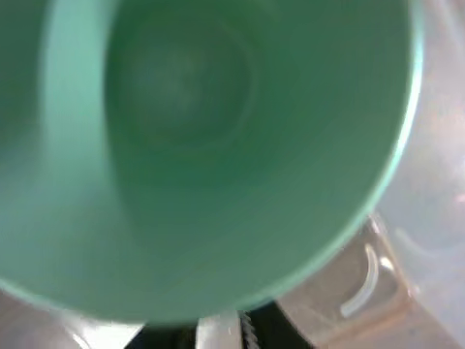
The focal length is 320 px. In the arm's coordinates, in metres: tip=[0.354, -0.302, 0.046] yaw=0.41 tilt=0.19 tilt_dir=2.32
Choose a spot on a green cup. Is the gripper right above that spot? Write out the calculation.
Green cup: pixel (169, 131)
Going straight down, the gripper lands at: (226, 217)
Offset right in the picture ≈ -0.026 m
Offset up in the picture ≈ 0.040 m
Picture right, in the arm's axes = (cos(yaw), sin(yaw)) = (cos(0.41), sin(0.41)) = (0.917, 0.399)
Picture up, in the arm's axes = (-sin(yaw), cos(yaw)) = (-0.399, 0.917)
Move = offset right × picture right + offset up × picture up = -0.026 × (0.917, 0.399) + 0.040 × (-0.399, 0.917) = (-0.040, 0.026) m
Goal = tip + move = (0.354, -0.302) + (-0.040, 0.026) = (0.314, -0.276) m
Distance to move = √((-0.040)² + 0.026²) = 0.048 m
Lined up (within 0.02 m)? 0.048 ≥ 0.02, so no
